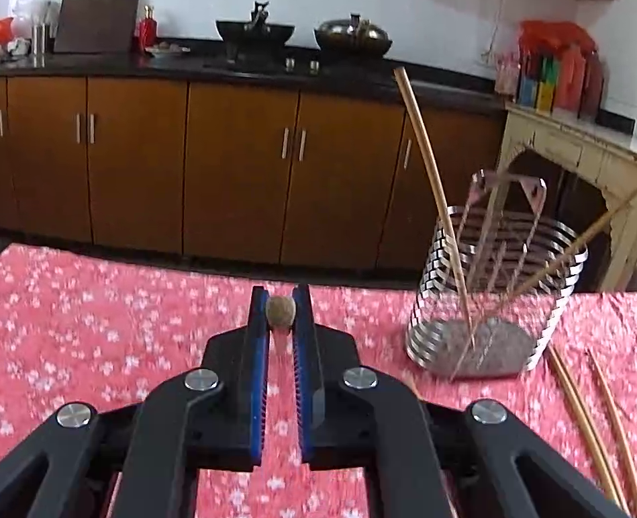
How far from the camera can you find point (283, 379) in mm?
308

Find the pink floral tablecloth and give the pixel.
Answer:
[49,363]

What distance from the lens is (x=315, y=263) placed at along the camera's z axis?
60.78 inches

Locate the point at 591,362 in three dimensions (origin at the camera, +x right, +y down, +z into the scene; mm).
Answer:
(286, 119, 359)

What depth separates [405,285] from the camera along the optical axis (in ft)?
5.17

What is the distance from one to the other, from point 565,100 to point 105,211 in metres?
1.95

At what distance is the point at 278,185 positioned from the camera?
4.485 feet

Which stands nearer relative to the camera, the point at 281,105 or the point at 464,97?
the point at 281,105

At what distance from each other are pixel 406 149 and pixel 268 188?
0.48 meters

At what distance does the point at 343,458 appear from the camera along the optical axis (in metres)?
0.07

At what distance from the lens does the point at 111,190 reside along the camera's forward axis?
4.314 ft

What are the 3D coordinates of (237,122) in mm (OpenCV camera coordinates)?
(-256, -429, 1245)

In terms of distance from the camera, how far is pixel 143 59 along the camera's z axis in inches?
51.03

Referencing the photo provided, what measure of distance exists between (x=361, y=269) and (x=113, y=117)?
1.05 metres

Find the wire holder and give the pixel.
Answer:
(492,295)

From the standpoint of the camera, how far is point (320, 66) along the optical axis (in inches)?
54.53

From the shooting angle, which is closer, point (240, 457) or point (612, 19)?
point (240, 457)

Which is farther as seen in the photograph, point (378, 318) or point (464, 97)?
point (464, 97)

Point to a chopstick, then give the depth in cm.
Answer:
(280, 314), 11.9 cm

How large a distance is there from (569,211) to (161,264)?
155.4 centimetres
